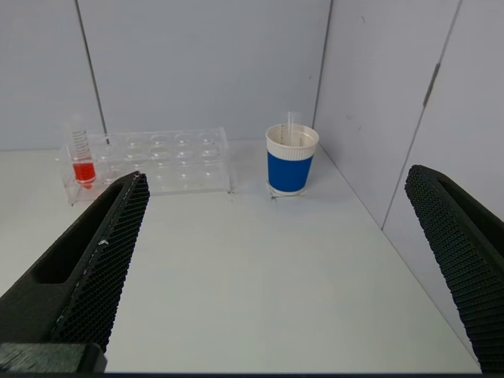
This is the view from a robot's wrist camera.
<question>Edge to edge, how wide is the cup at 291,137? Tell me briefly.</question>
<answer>The physical width of the cup at 291,137 comes out to 0.063 m.</answer>
